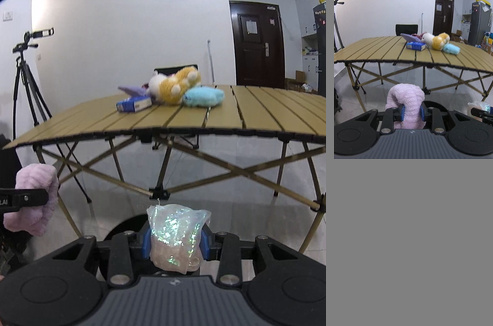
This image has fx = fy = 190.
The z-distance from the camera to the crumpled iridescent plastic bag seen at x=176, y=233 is 11.4 centimetres.
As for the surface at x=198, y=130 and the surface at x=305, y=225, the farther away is the surface at x=305, y=225.
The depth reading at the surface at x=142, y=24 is 158.3 centimetres.
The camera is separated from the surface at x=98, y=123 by 38.0 centimetres.
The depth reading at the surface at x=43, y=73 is 219.2 centimetres.
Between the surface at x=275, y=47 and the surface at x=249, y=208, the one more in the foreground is the surface at x=249, y=208.
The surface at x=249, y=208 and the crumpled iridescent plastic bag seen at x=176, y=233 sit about 74.1 centimetres from each other.
